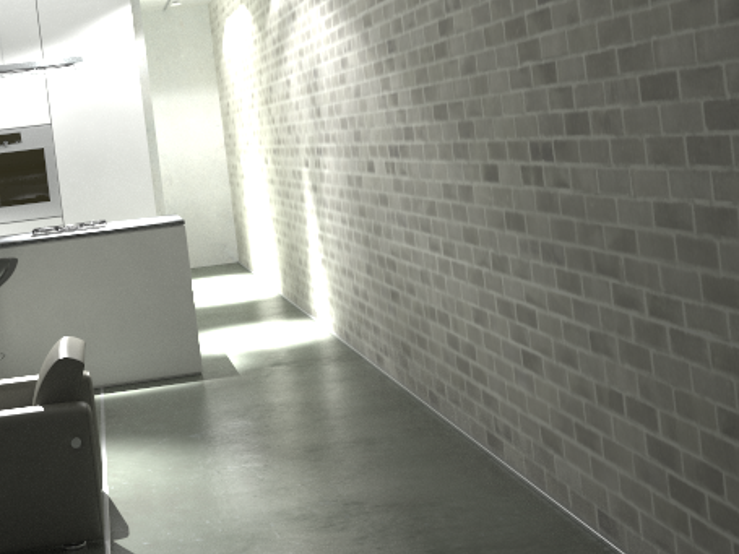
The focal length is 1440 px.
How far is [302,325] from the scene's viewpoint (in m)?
10.8

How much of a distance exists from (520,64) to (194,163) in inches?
461

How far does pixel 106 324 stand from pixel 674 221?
558 cm

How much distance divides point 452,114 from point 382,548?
76.2 inches

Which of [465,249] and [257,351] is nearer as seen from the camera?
[465,249]

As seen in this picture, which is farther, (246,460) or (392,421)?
(392,421)

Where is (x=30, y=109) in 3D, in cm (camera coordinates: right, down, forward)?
(-254, -125, 1057)

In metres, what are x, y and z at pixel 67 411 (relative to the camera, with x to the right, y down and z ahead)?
(-1.13, 0.50, 5.35)

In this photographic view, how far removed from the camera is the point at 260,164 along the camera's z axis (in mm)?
13242

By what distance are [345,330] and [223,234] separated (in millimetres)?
7154

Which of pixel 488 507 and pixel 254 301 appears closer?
pixel 488 507

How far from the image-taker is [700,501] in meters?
4.07

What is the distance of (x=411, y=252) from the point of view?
727 centimetres

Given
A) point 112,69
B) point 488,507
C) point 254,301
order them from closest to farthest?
point 488,507, point 112,69, point 254,301

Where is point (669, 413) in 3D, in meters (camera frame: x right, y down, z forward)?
(0.84, 0.38, 4.19)

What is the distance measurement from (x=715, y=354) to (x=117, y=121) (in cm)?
754

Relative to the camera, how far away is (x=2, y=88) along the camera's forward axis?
414 inches

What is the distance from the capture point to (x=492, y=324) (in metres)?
5.93

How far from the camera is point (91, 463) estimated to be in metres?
5.38

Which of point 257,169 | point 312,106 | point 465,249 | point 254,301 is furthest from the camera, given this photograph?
point 257,169

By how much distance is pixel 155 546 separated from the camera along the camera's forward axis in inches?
211

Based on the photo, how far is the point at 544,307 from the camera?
520 cm

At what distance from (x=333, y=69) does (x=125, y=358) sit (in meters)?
2.22
